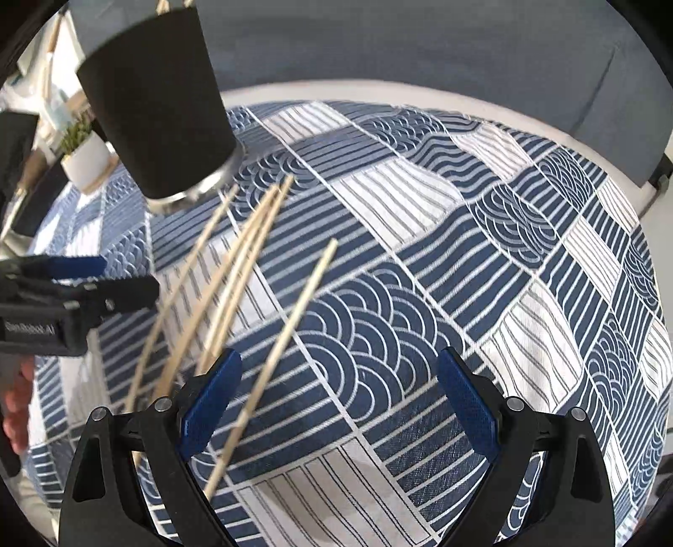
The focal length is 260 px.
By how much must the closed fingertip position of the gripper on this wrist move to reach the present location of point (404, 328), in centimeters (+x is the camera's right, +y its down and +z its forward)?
(3.6, -1.0, 0.5)

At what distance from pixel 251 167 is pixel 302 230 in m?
0.093

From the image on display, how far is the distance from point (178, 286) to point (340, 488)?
0.516 ft

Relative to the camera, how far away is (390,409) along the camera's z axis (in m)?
0.114

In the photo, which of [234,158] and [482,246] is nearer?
[482,246]

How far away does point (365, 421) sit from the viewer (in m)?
0.112

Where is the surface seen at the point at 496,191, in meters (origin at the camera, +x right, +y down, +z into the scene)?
(0.136, -0.075, 0.179)

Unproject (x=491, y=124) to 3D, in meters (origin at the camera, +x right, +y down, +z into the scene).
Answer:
(0.183, -0.182, 0.221)

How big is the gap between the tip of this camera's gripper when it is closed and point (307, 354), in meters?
0.016

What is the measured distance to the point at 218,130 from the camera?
0.570 ft

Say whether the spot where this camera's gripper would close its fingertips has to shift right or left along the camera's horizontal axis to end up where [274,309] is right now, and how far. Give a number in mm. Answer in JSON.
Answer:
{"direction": "left", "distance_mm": 36}

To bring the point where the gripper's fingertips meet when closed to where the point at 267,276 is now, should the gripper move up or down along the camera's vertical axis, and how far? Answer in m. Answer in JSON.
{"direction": "up", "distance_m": 0.038}

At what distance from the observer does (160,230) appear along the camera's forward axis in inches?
7.13

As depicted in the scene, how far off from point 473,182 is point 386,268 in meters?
0.118

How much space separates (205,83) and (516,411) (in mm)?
259

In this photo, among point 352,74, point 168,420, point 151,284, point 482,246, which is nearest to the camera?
point 168,420

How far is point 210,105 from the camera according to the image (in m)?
0.152

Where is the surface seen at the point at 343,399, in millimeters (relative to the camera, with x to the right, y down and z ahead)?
(4, 59, 118)

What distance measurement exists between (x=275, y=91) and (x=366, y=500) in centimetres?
45.6

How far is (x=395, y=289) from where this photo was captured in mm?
145

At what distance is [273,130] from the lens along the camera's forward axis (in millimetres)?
236

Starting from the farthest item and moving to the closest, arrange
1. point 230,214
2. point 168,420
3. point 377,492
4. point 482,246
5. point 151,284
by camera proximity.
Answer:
point 230,214, point 482,246, point 151,284, point 377,492, point 168,420

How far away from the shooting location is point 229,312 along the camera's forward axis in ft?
0.469

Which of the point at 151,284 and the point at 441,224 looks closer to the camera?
the point at 151,284

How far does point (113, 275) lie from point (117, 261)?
1.5 cm

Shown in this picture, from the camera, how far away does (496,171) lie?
0.191 metres

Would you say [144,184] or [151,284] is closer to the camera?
[151,284]
